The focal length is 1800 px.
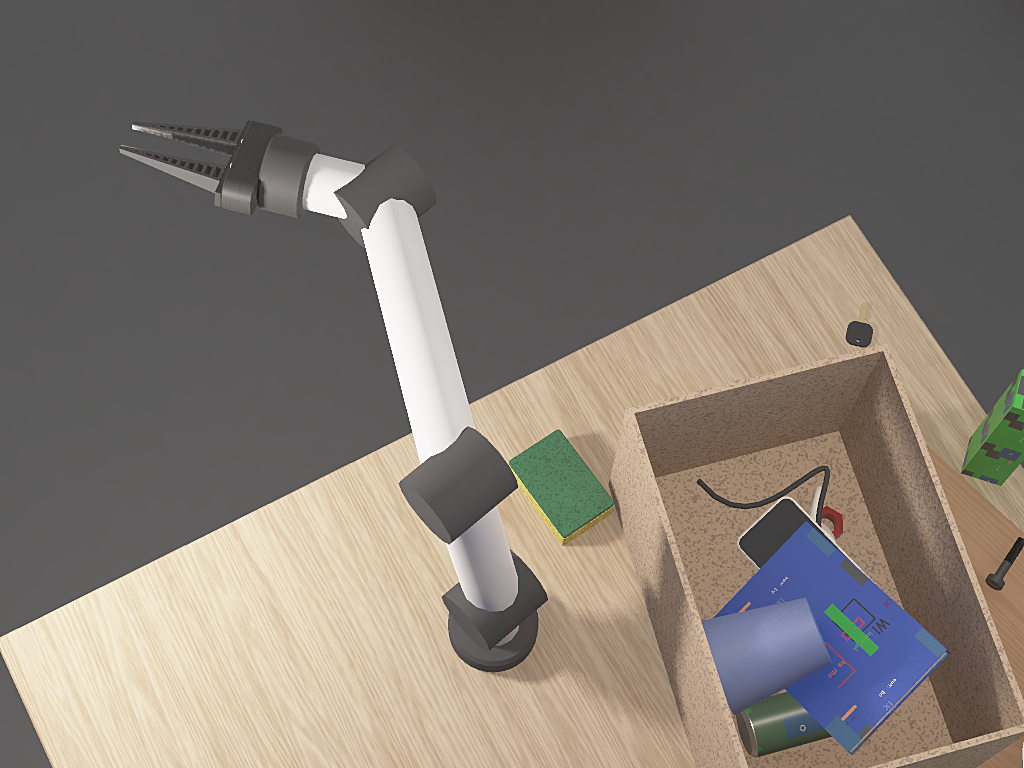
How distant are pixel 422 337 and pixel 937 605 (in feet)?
1.88

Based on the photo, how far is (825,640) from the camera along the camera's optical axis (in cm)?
167.0

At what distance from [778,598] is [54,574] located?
1388 mm

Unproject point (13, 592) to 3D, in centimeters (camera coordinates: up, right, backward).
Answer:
(-31.4, -75.1, -270.9)

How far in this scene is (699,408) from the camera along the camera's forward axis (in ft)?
5.63

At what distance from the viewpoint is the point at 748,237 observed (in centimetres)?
296.5

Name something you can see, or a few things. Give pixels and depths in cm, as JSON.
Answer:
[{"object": "cup", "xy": [765, 650], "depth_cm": 161.3}, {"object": "key", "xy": [859, 330], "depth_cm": 195.4}]

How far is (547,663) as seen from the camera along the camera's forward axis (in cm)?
181.1

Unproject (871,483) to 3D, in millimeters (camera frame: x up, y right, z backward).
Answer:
(-102, 368, -1843)

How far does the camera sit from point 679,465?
1.87 meters

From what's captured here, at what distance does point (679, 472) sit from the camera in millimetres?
1888

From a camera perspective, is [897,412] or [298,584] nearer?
[897,412]

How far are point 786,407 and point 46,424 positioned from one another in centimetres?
143.2

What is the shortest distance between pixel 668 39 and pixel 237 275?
0.85 m

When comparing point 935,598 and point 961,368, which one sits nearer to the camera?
point 935,598

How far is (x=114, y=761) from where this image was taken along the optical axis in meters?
1.76

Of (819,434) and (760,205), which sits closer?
(819,434)

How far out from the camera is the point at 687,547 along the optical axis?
6.092ft
